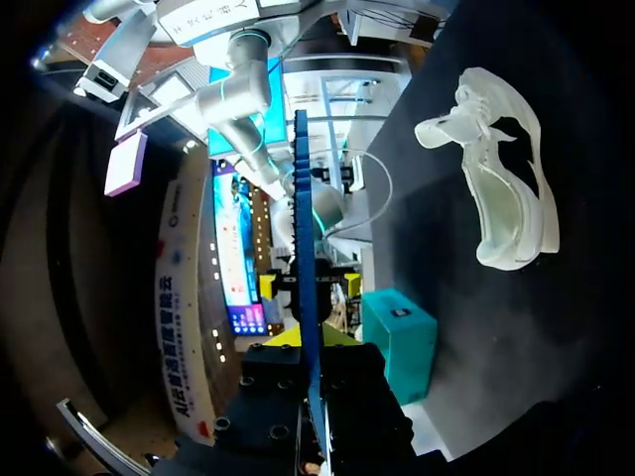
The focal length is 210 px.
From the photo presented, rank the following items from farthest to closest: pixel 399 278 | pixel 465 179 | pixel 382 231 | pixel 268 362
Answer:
pixel 382 231
pixel 399 278
pixel 465 179
pixel 268 362

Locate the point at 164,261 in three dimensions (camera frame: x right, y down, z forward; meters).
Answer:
(-4.312, 0.526, 4.834)

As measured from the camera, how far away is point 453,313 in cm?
38.2

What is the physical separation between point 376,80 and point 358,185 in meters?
1.743

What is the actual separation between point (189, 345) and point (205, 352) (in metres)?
0.663

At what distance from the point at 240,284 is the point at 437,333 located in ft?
23.156

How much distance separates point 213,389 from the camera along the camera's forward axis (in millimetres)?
4899

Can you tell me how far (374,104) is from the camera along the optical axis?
244.6 centimetres

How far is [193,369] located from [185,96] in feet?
21.364

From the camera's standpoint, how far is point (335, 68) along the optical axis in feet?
4.923

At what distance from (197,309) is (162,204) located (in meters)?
3.155

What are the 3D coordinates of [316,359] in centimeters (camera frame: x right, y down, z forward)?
(0.0, 5.0, 8.1)

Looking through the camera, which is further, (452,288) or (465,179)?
(452,288)

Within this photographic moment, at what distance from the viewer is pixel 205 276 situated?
594.0cm

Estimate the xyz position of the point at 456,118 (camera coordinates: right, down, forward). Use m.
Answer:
(0.150, -0.132, 0.156)

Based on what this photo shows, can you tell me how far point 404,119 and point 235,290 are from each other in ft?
23.778

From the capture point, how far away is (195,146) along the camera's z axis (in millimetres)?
4155

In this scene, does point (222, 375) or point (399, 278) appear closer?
point (399, 278)

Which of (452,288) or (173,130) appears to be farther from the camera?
(173,130)

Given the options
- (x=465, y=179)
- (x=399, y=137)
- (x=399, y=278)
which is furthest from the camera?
(x=399, y=278)

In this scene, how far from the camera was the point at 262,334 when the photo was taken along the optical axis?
7.027 m

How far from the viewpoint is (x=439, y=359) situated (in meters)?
0.423

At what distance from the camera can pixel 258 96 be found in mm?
371
